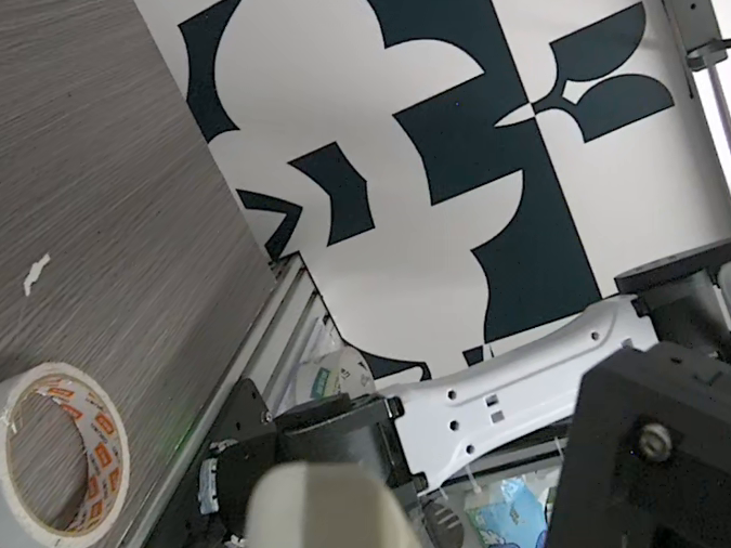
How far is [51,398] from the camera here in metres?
0.41

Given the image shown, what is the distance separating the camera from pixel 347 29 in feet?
2.25

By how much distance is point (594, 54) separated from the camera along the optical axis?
660mm

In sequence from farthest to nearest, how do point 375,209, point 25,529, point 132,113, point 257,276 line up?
point 375,209 → point 257,276 → point 132,113 → point 25,529

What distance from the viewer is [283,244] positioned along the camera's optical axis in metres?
0.79

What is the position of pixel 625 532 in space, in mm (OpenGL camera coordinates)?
(53, -49, -153)

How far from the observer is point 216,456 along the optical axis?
0.52 metres

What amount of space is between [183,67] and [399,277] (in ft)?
1.00

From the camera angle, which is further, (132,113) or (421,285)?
(421,285)

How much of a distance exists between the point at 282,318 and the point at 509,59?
317mm

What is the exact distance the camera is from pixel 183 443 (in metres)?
0.52

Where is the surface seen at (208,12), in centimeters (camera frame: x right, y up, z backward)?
(-15.4, 24.2, -70.0)

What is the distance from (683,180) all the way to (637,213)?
5.1cm

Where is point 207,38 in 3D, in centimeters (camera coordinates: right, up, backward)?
(-15.7, 22.1, -71.0)

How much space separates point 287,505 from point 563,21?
651mm

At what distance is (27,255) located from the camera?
1.425ft

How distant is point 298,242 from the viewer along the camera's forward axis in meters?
0.79

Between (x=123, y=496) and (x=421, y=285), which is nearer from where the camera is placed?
(x=123, y=496)

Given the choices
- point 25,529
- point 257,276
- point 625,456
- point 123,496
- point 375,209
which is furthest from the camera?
point 375,209

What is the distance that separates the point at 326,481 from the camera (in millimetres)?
76

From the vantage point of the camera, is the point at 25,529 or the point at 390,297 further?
the point at 390,297

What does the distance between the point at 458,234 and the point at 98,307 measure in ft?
1.28

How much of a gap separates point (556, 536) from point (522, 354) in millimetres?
354
